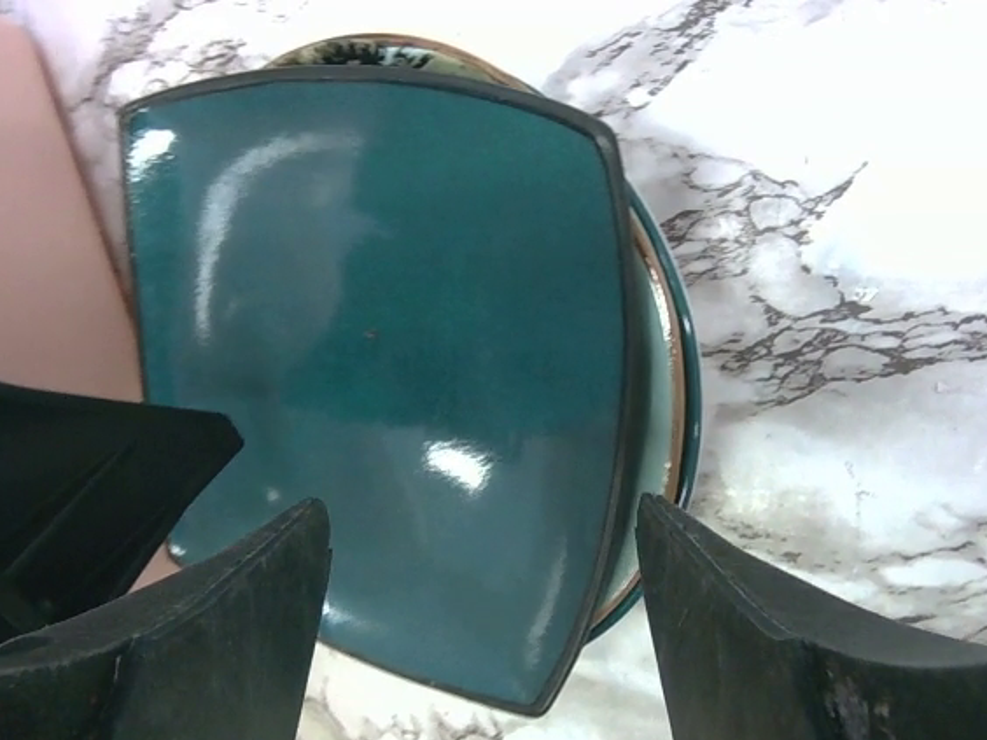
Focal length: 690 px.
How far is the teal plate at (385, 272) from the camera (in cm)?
20.7
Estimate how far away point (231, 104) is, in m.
0.198
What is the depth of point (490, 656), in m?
0.209
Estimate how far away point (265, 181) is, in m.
0.205
